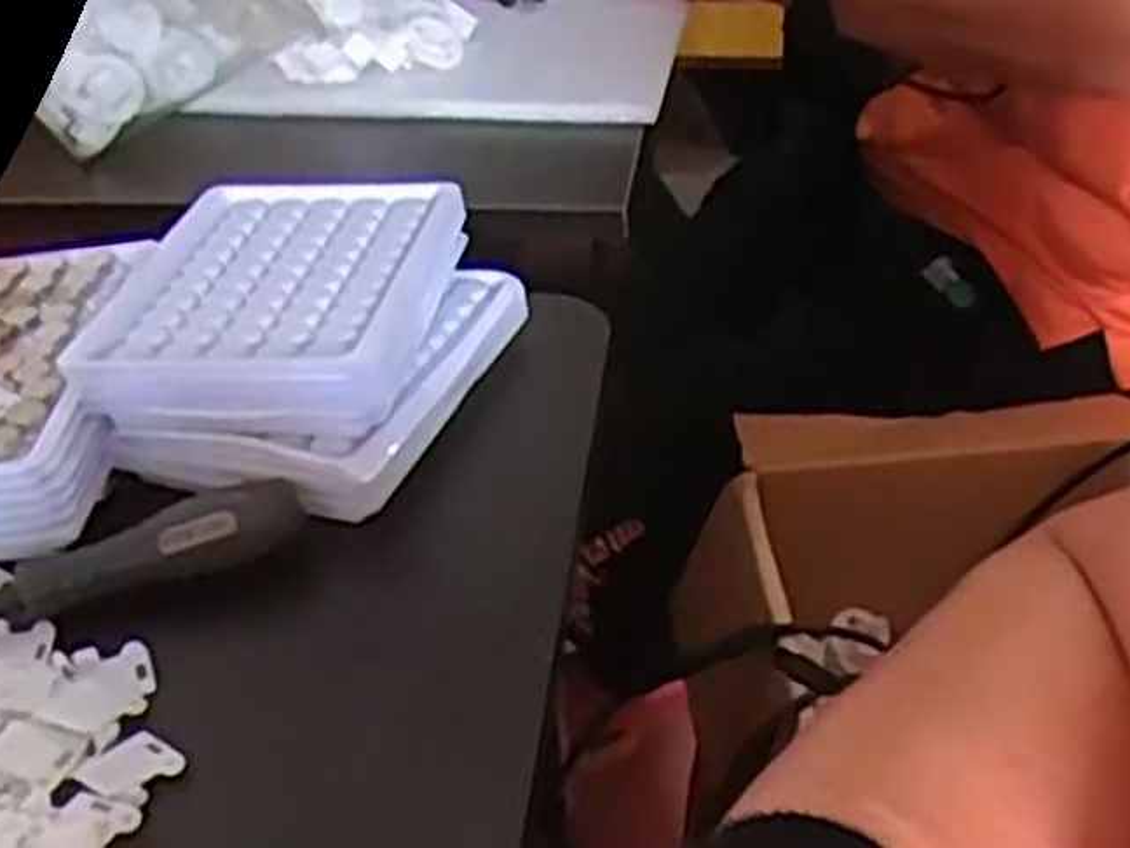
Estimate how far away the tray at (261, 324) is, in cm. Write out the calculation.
Edges: (71, 341), (423, 339)
True size ≈ 12.3 cm
Size in the image = √((423 - 71)² + (341 - 339)²) = 352 px
Focal length ≈ 1310 px
Distance = focal length · true size / size in the image = 1310 · 12.3 / 352 = 45.8 cm
